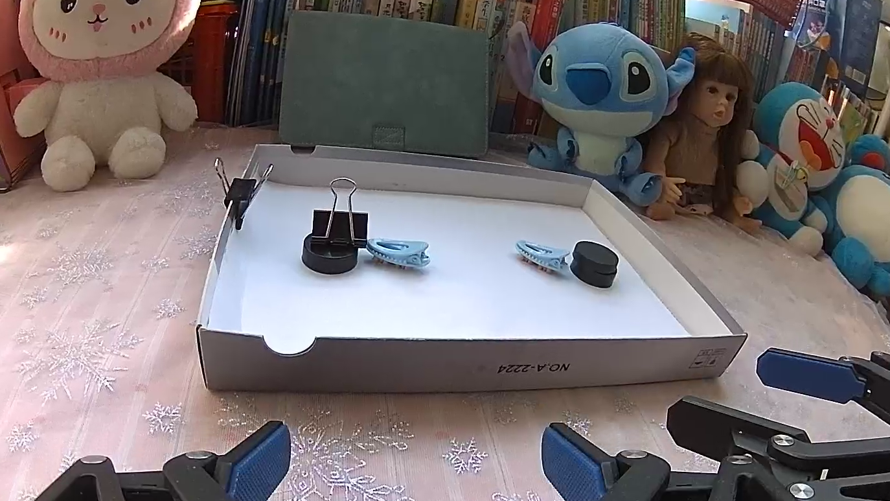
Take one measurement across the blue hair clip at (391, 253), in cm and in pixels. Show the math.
Actual size ≈ 3.7 cm
Endpoints: (368, 252), (429, 255)
Size in pixels = √((429 - 368)² + (255 - 252)²) = 61 px
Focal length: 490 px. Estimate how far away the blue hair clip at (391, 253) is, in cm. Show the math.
Depth = focal length × actual size / size in pixels = 490 × 3.7 / 61 = 29.7 cm
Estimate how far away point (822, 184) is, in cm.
50.6
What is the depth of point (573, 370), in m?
0.223
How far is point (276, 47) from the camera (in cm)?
43.4
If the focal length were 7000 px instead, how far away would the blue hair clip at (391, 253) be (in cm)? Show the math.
Depth = focal length × actual size / size in pixels = 7000 × 3.7 / 61 = 424.6 cm
